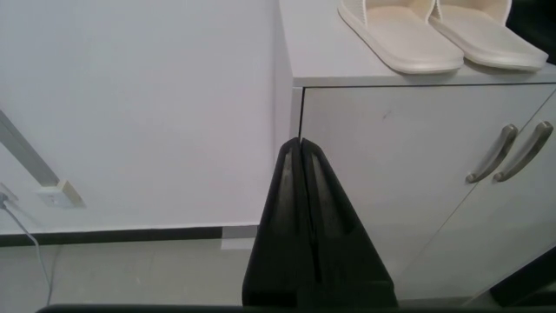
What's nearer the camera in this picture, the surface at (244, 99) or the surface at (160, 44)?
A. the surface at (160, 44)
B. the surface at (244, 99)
A
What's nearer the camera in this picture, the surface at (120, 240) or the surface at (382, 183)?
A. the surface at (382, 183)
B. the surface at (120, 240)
A
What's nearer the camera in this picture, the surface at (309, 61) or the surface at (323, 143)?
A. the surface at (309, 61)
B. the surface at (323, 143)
A
